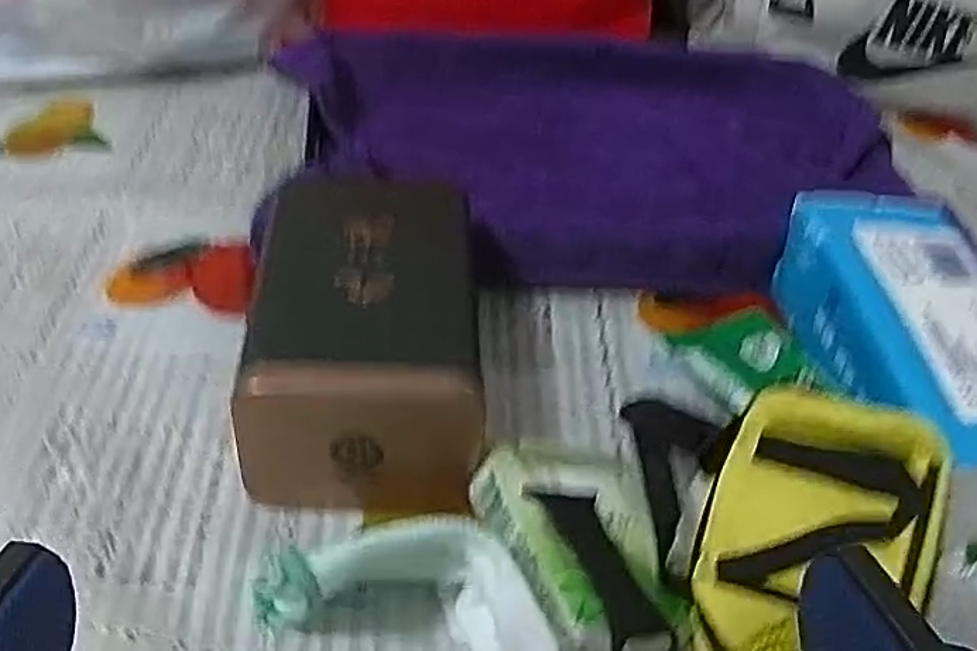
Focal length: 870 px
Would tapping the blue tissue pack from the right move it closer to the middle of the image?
yes
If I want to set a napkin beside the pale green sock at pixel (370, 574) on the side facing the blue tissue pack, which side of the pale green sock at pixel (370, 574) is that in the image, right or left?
right
